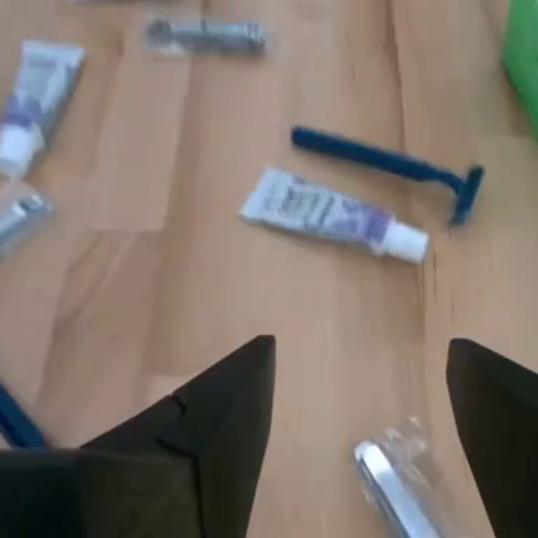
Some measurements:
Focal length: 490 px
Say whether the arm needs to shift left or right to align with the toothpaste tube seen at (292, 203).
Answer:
left
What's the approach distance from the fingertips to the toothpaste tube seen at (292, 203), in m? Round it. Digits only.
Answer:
0.17
